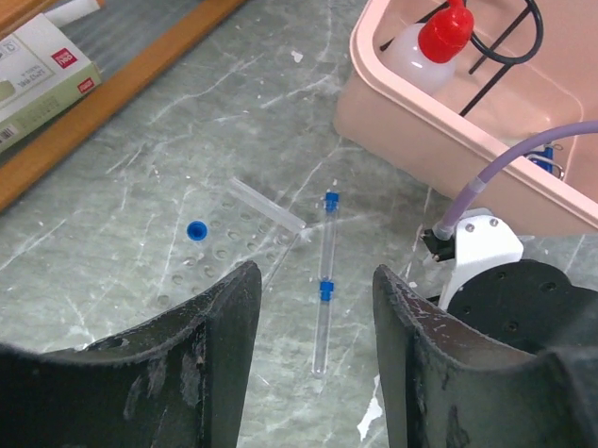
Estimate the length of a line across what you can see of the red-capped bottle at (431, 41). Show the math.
Real size ~ 4.9 cm
Edges: (416, 23), (455, 70)
Size in the image = sqrt((455 - 416)**2 + (70 - 23)**2) = 61 px
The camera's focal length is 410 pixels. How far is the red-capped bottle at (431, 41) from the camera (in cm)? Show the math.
Distance = focal length * real size / size in the image = 410 * 4.9 / 61 = 32.9 cm
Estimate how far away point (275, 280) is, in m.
0.37
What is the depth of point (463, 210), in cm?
26.6
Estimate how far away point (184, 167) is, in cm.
36.3
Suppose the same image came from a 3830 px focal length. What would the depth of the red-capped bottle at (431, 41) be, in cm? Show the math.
Distance = focal length * real size / size in the image = 3830 * 4.9 / 61 = 307.7 cm
